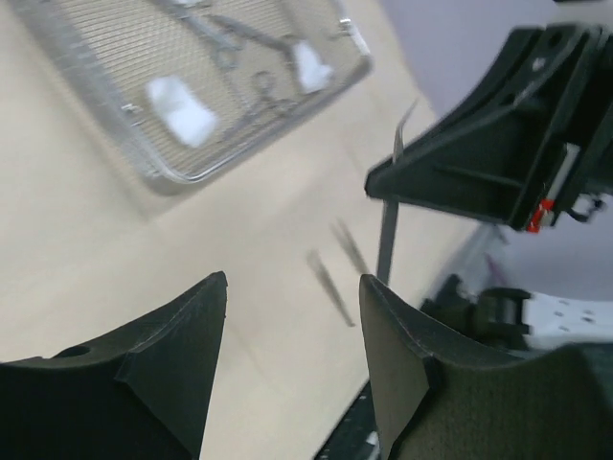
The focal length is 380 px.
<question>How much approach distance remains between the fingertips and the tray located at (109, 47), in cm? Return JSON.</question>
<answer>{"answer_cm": 29.5}</answer>
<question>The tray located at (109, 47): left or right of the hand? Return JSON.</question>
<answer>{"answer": "left"}</answer>
